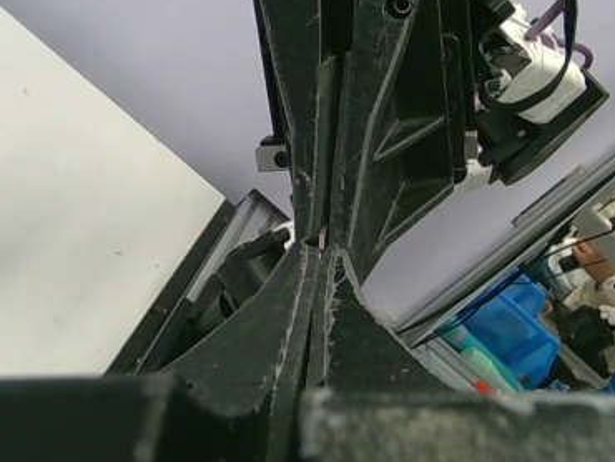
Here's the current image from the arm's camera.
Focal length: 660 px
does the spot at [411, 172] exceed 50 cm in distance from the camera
no
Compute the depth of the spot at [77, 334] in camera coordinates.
about 57.0 cm
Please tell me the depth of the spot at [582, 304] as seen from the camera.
about 149.2 cm
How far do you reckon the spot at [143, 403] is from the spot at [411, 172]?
about 18.6 cm
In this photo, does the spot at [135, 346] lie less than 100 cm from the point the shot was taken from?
yes
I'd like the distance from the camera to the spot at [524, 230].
about 83.8 cm
